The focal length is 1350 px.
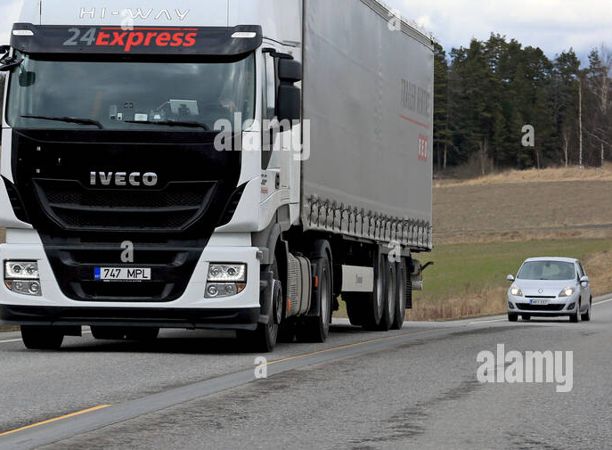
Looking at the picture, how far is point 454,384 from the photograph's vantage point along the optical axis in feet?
44.6

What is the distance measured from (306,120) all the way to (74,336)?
5768 millimetres

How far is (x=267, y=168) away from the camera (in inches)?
619

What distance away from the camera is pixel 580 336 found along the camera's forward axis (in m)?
23.3

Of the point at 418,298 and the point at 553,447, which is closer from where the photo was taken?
the point at 553,447

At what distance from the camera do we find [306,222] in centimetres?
1755

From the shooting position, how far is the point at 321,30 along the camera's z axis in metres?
18.1

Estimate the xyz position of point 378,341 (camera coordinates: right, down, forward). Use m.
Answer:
(1.06, 1.72, 20.02)

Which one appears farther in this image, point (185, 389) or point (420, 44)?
point (420, 44)

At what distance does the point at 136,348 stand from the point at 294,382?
478 centimetres

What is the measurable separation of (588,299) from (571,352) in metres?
16.0

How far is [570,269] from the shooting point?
113ft

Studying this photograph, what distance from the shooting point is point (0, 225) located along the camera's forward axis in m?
15.5

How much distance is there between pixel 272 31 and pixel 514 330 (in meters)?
10.5

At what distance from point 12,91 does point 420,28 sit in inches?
463

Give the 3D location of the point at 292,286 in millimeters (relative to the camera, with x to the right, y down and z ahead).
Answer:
(-173, 791, 17385)

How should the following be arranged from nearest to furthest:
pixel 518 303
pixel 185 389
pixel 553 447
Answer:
pixel 553 447 → pixel 185 389 → pixel 518 303

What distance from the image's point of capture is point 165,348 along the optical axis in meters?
17.6

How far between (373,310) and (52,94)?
969cm

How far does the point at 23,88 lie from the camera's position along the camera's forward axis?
15426mm

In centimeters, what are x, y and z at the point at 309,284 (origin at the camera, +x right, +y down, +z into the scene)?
(5, 82, 1854)

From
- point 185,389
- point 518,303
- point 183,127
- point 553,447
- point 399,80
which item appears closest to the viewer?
point 553,447

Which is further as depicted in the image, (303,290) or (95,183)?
(303,290)
